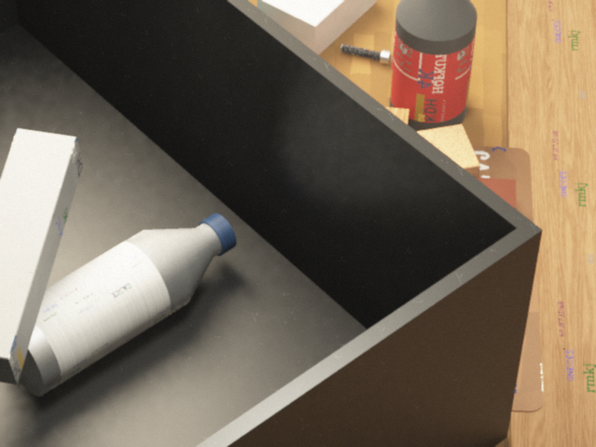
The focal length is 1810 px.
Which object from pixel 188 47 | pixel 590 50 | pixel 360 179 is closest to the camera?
pixel 360 179

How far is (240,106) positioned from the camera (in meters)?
1.341

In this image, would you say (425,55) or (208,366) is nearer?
(208,366)

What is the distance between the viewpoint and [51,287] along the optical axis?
4.282ft

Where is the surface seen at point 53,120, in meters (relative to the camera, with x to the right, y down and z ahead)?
(-0.203, -0.085, 1.505)

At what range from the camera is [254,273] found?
4.575 feet

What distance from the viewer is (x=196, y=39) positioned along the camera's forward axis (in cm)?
134.3

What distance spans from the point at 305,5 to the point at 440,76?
16.2 cm

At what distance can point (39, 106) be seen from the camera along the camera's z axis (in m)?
1.516

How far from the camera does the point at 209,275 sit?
1.392 meters

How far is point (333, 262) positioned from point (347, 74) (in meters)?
0.259

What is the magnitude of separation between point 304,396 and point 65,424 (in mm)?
303

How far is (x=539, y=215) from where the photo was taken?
2446 mm

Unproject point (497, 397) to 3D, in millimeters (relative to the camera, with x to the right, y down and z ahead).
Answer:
(137, 119, 1242)

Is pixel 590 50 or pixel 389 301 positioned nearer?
pixel 389 301

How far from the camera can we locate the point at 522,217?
114.2 centimetres

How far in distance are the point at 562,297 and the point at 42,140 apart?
46.32 inches
